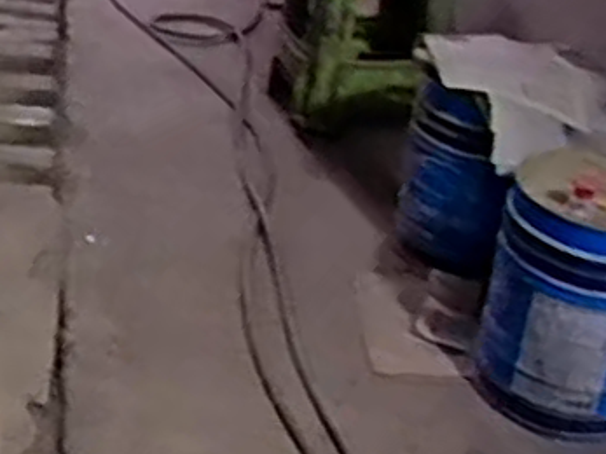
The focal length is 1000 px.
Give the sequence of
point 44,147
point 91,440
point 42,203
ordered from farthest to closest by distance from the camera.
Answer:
point 44,147, point 42,203, point 91,440

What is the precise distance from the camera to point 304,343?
5.506ft

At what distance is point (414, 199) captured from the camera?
1.866 meters

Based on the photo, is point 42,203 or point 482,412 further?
point 42,203

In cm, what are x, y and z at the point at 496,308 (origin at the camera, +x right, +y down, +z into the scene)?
(28.5, 11.9, 147.8)

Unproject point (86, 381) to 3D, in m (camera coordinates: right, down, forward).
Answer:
(-0.320, 0.229, 1.485)

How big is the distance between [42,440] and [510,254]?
698 mm

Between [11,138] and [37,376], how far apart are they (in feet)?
3.382

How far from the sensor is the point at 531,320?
1442 mm

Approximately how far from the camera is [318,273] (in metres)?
1.868

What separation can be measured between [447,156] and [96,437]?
2.599ft

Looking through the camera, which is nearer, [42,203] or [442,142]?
[442,142]

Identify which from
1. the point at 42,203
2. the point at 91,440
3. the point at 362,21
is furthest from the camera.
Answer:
the point at 362,21

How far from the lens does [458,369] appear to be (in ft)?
5.412

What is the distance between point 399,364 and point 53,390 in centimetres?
56.3

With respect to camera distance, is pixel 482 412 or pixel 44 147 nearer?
pixel 482 412

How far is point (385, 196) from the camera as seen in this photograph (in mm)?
2359

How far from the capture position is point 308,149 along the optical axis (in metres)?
2.391

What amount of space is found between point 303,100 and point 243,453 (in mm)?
1365

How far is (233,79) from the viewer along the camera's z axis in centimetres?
286.7

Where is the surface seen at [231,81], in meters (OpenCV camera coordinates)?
(-0.205, -0.417, 2.865)

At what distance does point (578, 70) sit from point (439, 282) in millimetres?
461

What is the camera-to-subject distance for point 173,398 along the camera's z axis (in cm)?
144.8
